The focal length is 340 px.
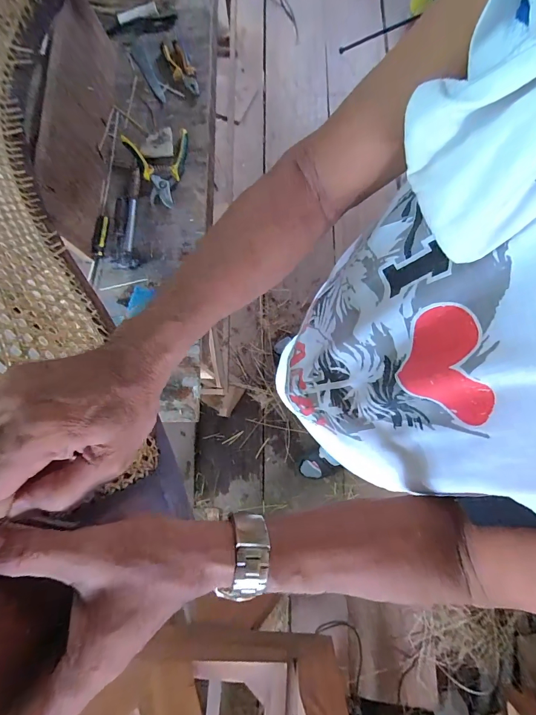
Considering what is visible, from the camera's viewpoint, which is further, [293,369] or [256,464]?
[256,464]

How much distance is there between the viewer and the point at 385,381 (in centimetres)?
28.7

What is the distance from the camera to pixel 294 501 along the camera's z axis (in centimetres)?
126.0

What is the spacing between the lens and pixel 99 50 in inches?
28.90

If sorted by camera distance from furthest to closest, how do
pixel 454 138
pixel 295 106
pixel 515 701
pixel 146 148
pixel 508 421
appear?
pixel 295 106, pixel 515 701, pixel 146 148, pixel 508 421, pixel 454 138

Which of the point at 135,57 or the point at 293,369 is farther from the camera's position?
the point at 135,57

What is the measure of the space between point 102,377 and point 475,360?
0.23 metres

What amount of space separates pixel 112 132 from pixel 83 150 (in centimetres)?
11.6

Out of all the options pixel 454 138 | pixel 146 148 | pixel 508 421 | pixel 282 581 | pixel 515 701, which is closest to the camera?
pixel 454 138

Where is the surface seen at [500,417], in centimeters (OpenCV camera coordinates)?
(13.7, 3.5, 20.2)

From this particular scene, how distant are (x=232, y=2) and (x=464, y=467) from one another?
2.00 meters

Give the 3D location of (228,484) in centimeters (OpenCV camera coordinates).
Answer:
(-14.6, 47.8, 128.9)

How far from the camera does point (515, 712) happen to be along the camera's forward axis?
1.10 meters

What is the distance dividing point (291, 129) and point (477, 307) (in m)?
1.70

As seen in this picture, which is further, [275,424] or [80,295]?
[275,424]

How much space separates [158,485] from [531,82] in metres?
0.40

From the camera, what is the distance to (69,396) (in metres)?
0.20

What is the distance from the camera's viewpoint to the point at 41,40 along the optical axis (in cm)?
63.2

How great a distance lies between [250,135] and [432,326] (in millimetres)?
1594

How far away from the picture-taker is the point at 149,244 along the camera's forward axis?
711mm

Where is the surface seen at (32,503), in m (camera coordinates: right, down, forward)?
(-0.140, 0.087, 0.204)

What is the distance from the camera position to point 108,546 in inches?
7.96

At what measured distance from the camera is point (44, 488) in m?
0.20
